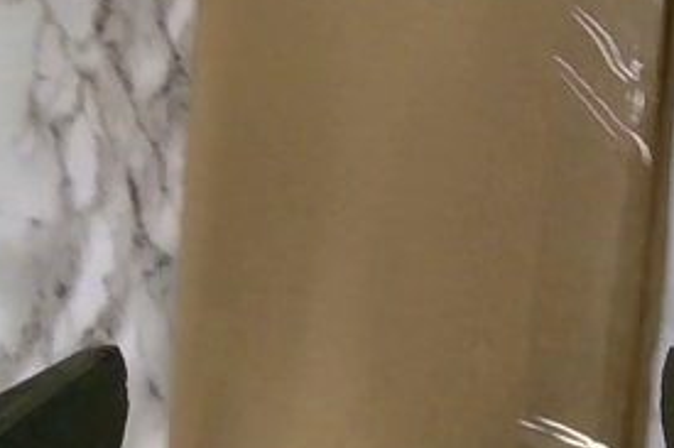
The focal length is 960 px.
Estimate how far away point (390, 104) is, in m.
0.20
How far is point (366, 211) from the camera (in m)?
0.20
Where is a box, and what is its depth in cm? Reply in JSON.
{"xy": [432, 94], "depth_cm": 19.5}
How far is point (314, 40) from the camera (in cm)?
19.5
